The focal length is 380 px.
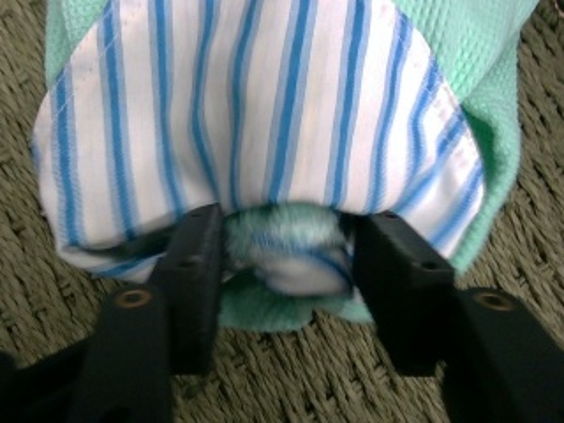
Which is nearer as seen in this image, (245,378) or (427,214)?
(427,214)

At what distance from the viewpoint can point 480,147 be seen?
0.450 ft

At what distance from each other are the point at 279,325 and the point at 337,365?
0.043 meters

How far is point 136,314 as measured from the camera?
6.1 cm

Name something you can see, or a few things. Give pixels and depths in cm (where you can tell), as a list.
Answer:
- mint-green cloth (497, 106): 12.8 cm
- striped blue-and-white cloth (261, 113)

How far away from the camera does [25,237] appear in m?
0.124

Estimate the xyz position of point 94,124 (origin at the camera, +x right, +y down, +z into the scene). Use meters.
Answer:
(-0.047, -0.022, 0.091)

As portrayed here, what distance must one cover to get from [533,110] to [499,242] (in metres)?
0.056

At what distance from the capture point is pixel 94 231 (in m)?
0.092

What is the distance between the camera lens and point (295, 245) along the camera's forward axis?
89mm

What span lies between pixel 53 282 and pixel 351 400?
110 millimetres

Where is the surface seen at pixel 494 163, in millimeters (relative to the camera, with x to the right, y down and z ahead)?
(73, -17, 137)

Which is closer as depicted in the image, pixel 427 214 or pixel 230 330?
pixel 427 214

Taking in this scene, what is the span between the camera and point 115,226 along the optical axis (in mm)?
92

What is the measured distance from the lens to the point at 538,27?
0.163m

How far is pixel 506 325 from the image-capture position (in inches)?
2.49

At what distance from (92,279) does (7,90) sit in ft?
0.245

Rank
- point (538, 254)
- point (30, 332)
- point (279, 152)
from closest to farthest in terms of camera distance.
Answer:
point (279, 152)
point (30, 332)
point (538, 254)
